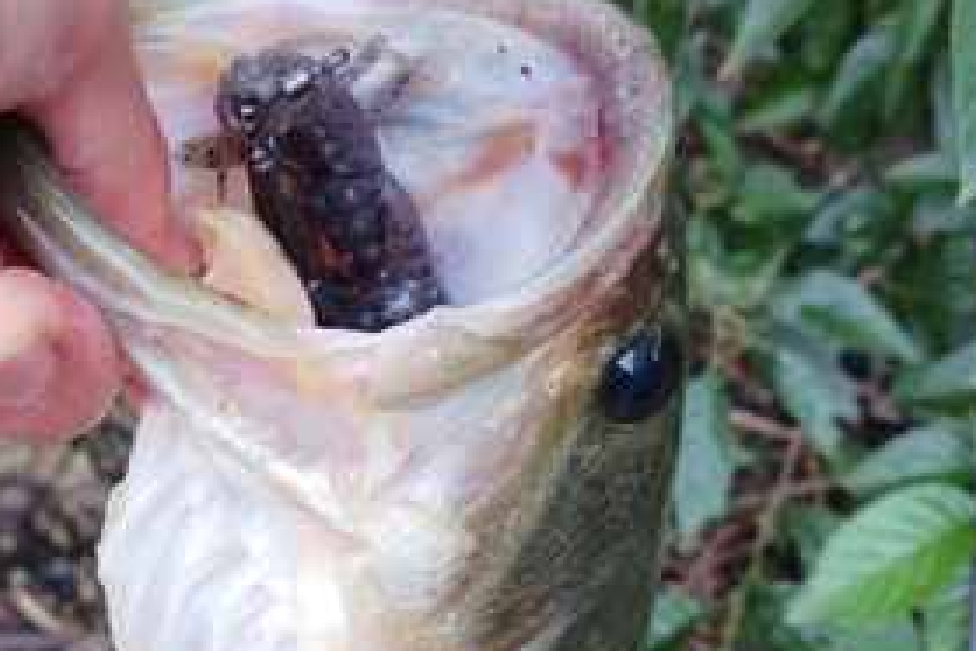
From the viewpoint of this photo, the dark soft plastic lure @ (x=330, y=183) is 50.2 cm away.
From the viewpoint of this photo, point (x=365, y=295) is 51.3 cm away.
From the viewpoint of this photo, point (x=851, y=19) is 80.6 cm away.
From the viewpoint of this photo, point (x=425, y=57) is 50.7 cm away.
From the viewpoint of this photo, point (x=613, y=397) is 48.2 cm away.
